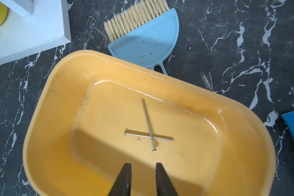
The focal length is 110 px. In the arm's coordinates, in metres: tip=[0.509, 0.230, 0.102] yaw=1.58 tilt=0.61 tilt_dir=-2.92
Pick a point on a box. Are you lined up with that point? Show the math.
Box: at (42, 109)
Spot straight below the gripper: (151, 146)
Offset right in the image ~ -0.132 m
Offset up in the image ~ 0.048 m
Image right, in the arm's axes = (cos(yaw), sin(yaw)) = (cos(1.58), sin(1.58)) = (-0.009, 1.000)
Image up, in the arm's axes = (-sin(yaw), cos(yaw)) = (-1.000, -0.009)
Move = offset right * image right + offset up * image up = -0.132 * (-0.009, 1.000) + 0.048 * (-1.000, -0.009) = (-0.047, -0.132) m
Goal = tip + move = (0.509, 0.230) + (-0.047, -0.132) = (0.462, 0.098) m
Distance to move = sqrt((-0.047)**2 + (-0.132)**2) = 0.140 m
Lined up (within 0.02 m)? 0.140 >= 0.02, so no
